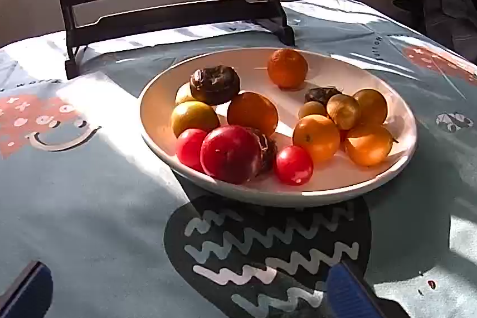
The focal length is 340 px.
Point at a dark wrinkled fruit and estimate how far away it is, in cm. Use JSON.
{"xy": [217, 84], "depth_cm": 27.9}
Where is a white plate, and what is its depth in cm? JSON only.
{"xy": [341, 175], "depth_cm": 24.9}
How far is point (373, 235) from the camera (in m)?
0.209
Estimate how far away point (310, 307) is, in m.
0.176
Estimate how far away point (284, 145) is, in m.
0.287
